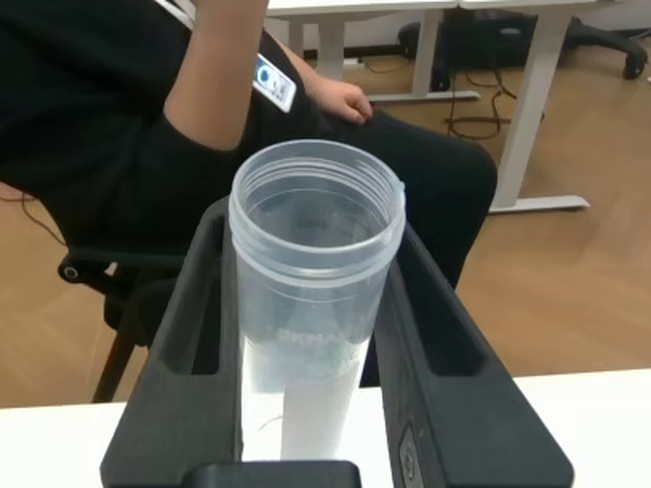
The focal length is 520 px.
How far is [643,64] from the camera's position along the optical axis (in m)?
2.720

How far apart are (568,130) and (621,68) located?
2.868ft

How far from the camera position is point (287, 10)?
1.243 meters

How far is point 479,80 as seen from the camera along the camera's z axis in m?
2.774

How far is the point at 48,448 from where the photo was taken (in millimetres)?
326

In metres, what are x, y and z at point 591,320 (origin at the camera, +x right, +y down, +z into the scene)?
(0.688, 0.201, 1.452)

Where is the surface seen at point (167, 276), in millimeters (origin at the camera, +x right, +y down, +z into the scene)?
(-187, 38, 592)

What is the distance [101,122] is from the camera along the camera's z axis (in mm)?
528

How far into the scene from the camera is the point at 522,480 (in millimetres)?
78

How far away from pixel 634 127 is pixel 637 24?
1.289m

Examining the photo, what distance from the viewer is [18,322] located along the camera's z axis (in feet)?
4.428

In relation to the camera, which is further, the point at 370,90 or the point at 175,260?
the point at 370,90

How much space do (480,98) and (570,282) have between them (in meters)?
1.298

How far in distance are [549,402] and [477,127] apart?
2.116 meters

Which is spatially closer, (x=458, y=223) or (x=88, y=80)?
(x=88, y=80)

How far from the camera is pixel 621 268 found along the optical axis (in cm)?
163.0

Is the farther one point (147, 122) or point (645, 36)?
point (645, 36)

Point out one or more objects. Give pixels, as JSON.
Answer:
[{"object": "clear tube", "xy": [315, 295]}]
